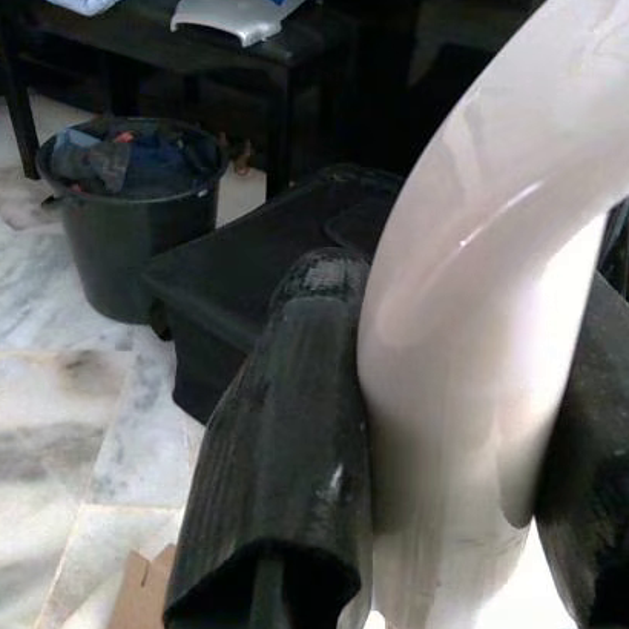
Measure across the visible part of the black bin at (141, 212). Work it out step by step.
Actual size ≈ 24.8 cm
Edges: (69, 239), (218, 184)
Size in pixels = sqrt((218 - 69)^2 + (239 - 184)^2) = 159 px
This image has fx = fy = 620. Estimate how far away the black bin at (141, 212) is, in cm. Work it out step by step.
Depth = focal length * actual size / size in pixels = 620 * 24.8 / 159 = 96.7 cm
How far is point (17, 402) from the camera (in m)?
0.888
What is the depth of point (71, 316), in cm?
102.9
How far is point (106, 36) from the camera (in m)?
0.985
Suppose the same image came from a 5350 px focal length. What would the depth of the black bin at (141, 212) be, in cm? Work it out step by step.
Depth = focal length * actual size / size in pixels = 5350 * 24.8 / 159 = 834.5 cm
